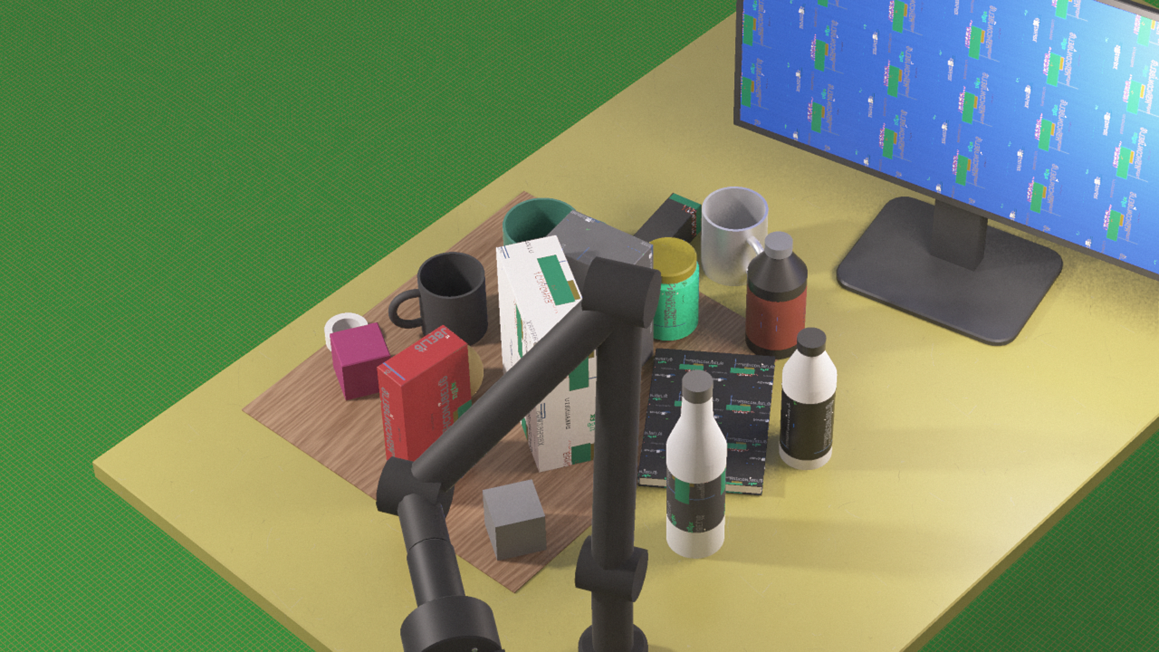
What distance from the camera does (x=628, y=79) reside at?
15.734 ft

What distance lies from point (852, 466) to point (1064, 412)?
0.801 feet

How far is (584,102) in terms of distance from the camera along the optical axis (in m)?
4.753

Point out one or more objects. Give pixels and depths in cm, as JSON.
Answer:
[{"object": "bottle", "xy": [775, 298], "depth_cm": 295.6}]

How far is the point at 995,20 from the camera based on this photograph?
9.320 feet

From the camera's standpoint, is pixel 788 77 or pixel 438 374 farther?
pixel 788 77

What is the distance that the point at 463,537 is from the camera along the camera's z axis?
2848mm

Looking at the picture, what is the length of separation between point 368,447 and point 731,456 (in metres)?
0.386

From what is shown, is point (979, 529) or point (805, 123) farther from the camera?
point (805, 123)

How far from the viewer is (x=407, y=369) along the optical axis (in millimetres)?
2775

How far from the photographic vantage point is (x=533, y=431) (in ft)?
9.472

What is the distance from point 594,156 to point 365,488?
0.579 metres

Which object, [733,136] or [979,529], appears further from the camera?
[733,136]

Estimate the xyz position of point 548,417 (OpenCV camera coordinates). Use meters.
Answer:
(-0.032, 0.095, 2.855)

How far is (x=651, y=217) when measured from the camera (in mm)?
3126

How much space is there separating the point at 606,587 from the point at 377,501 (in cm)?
25.0

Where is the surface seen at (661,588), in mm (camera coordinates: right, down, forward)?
(83, 266, 2798)

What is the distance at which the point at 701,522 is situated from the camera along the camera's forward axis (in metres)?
2.785
